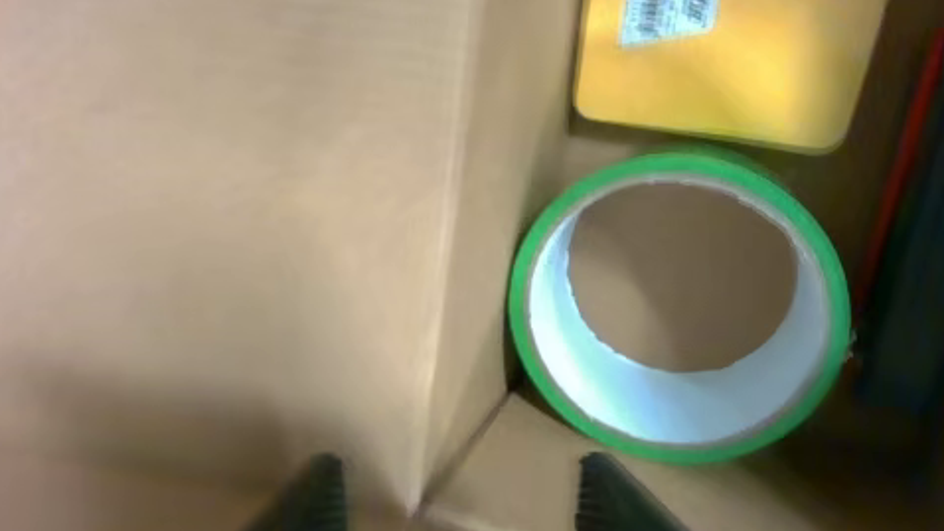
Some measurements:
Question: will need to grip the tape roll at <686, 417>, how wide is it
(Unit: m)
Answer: 0.091

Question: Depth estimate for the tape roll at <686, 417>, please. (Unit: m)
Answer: 0.199

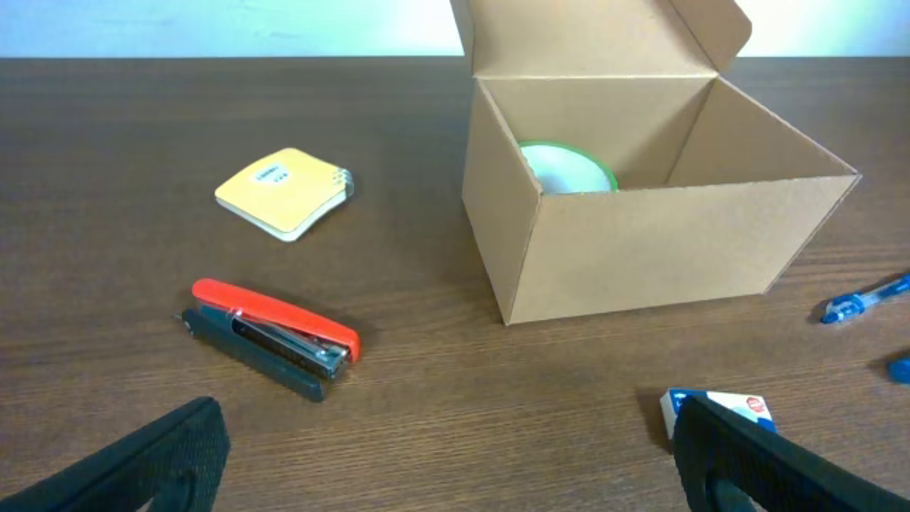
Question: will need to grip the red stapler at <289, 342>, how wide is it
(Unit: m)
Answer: 0.037

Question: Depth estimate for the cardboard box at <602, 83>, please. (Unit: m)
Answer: 0.329

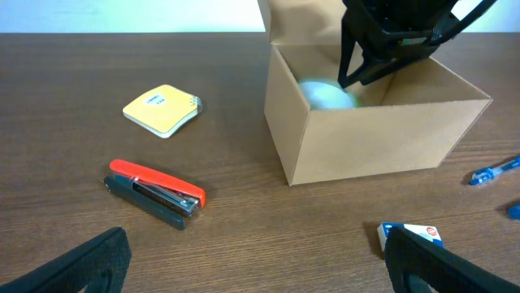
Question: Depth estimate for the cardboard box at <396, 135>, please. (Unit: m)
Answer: 0.258

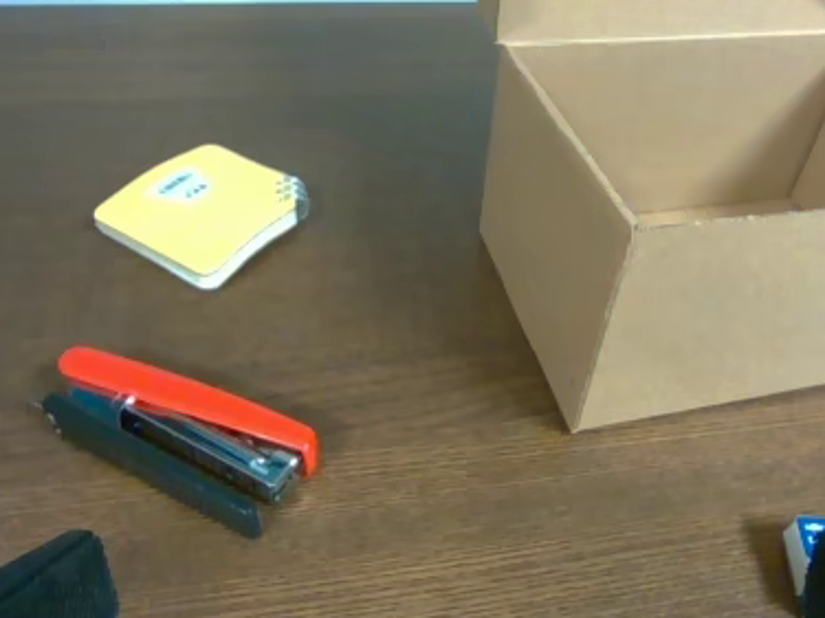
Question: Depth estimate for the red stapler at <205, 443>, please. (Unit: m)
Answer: 0.249

